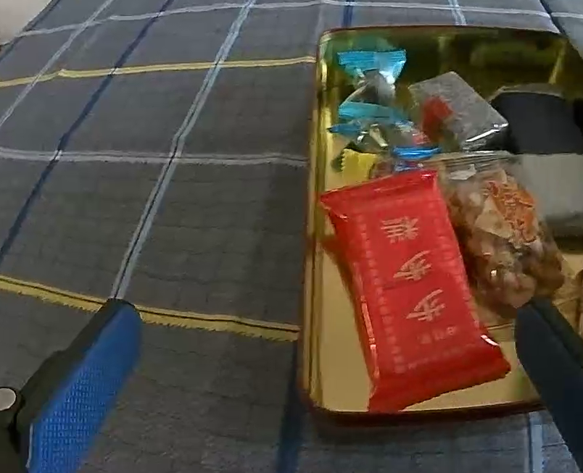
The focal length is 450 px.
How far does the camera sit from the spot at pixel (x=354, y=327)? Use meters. 0.203 meters
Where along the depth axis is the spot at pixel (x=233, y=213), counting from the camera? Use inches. 9.9 inches
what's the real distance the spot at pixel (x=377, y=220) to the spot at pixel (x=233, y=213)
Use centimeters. 8.7 centimeters
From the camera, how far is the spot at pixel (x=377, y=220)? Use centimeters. 20.3 centimeters
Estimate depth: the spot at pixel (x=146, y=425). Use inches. 7.3 inches
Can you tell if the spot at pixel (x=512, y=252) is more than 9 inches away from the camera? no
